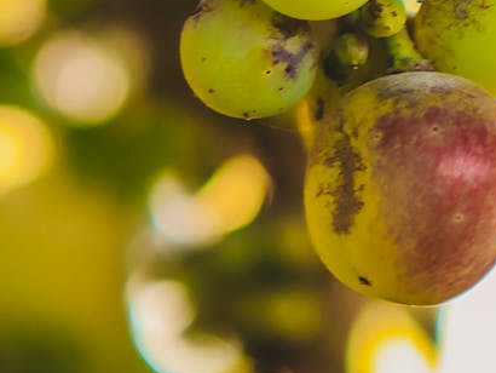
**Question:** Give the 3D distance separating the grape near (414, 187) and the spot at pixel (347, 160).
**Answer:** 8 mm.

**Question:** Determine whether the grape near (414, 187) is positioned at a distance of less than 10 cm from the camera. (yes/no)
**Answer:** No.

